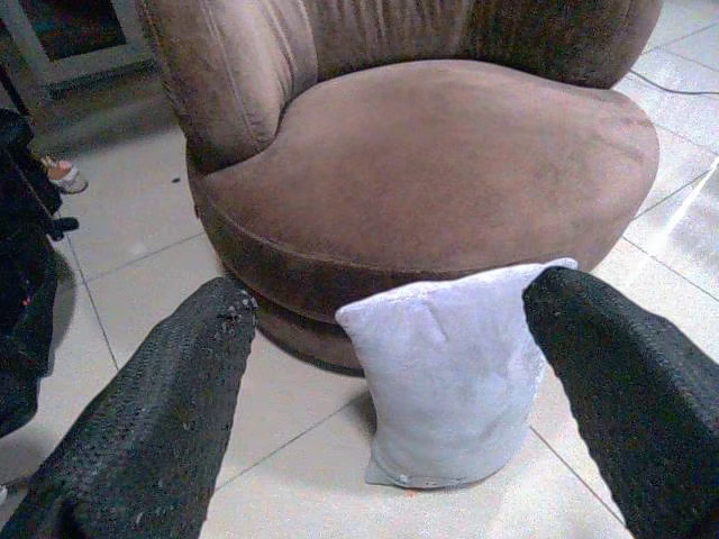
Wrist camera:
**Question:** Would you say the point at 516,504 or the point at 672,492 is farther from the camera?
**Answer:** The point at 516,504

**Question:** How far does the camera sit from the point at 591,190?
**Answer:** 23.8 in

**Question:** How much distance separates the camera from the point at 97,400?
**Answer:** 2.5 in

